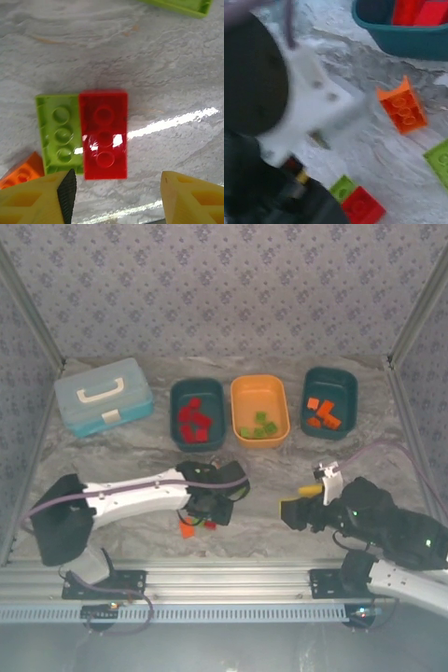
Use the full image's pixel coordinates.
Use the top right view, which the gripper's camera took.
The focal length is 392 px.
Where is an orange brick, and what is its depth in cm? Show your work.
Position in the image: (401, 106)
Endpoints: (387, 114), (417, 100)
Size in pixels = sqrt((417 - 387)^2 + (114 - 100)^2) = 33 px
Real size ≈ 3.2 cm
Depth = focal length * real size / size in pixels = 392 * 3.2 / 33 = 38.0 cm
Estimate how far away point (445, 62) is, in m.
0.437
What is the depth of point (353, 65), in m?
0.505
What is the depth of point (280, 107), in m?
0.171
